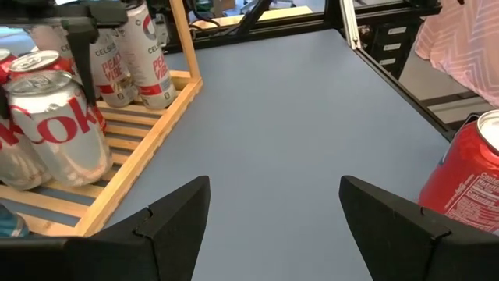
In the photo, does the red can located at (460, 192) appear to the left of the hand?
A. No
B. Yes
A

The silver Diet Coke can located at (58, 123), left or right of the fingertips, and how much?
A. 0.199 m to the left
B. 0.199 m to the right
A

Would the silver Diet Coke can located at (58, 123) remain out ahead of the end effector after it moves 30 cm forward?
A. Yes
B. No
B

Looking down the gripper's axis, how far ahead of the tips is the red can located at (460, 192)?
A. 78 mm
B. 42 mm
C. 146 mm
A

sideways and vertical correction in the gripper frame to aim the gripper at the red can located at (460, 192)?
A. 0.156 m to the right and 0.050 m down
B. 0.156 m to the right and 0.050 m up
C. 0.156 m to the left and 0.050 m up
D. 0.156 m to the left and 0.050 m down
A

